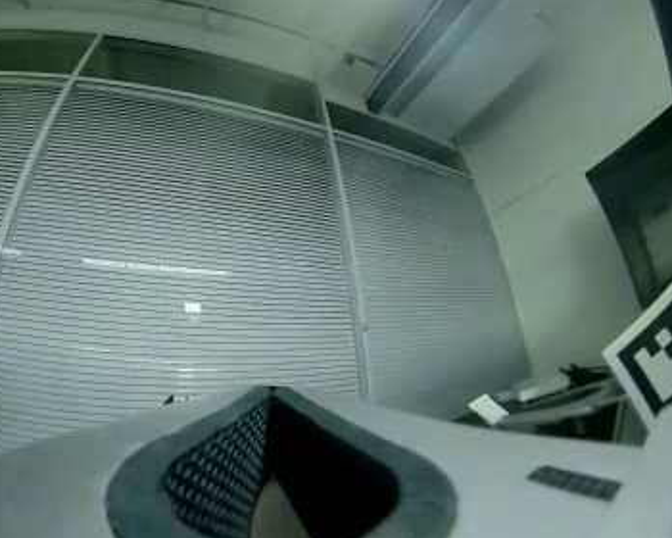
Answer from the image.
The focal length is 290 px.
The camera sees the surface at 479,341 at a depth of 5.1 feet.
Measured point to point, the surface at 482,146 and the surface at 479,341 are 4.9 feet apart.
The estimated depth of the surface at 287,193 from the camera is 4.0 feet.
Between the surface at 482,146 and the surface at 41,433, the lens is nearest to the surface at 41,433.
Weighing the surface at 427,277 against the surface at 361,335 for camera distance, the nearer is the surface at 361,335.
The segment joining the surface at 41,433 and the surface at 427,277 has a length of 5.4 feet.
